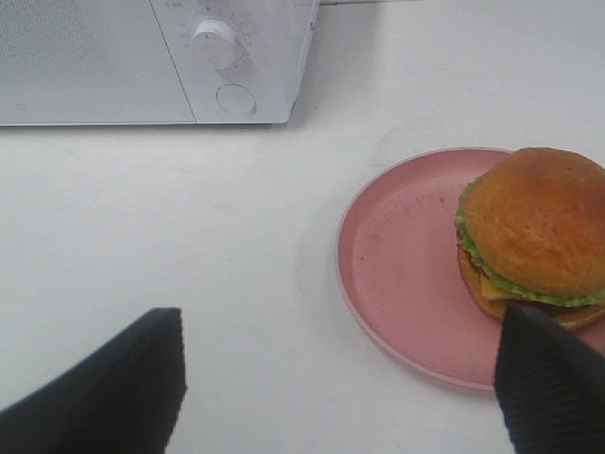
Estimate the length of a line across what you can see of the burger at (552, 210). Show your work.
Physical size ≈ 9.5 cm
Edges: (539, 302), (561, 150)
Apparent size = √((561 - 539)² + (302 - 150)²) = 154 px
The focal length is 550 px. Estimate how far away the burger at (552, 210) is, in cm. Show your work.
Depth = focal length × physical size / apparent size = 550 × 9.5 / 154 = 33.9 cm
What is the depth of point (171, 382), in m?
0.11
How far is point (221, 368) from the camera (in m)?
0.39
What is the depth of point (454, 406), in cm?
35.9
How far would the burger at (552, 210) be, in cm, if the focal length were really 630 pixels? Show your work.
Depth = focal length × physical size / apparent size = 630 × 9.5 / 154 = 38.9 cm
